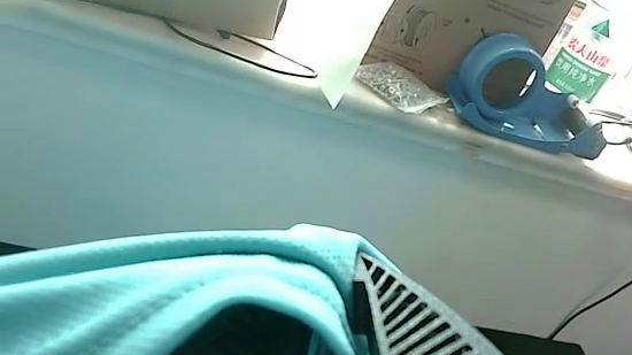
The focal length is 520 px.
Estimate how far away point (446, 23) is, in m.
0.496
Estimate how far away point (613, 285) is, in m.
0.617
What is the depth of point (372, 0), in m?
0.402
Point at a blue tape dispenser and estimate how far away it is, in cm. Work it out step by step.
Position in the image: (545, 118)
Edge pixels: (469, 51), (558, 152)
Size in the image = sqrt((558 - 469)^2 + (152 - 51)^2) = 135 px
Physical size: about 13.2 cm
Distance = focal length * physical size / size in the image = 520 * 13.2 / 135 = 50.8 cm
